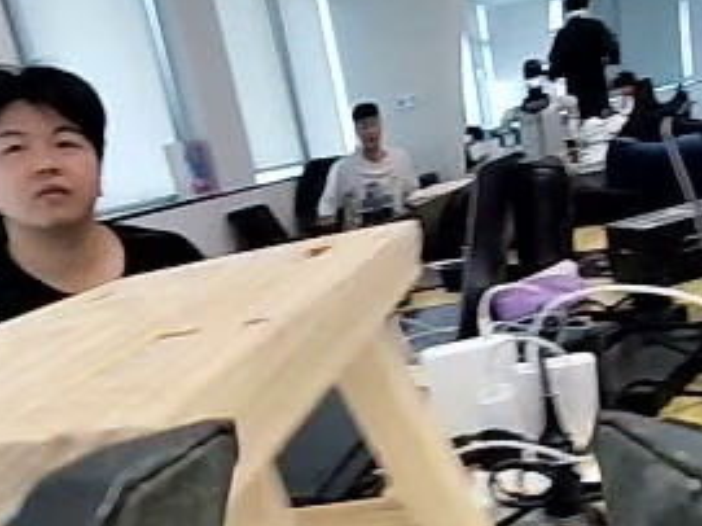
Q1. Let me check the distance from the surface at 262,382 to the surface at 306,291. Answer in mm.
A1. Straight line: 55 millimetres.

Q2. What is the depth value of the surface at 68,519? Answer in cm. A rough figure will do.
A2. Roughly 7 centimetres from the viewpoint.

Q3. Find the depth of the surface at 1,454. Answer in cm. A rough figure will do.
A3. 13 centimetres or so.

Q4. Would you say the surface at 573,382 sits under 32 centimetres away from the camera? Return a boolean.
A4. False

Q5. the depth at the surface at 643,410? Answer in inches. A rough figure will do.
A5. Maybe 26 inches.

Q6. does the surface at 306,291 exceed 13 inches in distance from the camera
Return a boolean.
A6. False

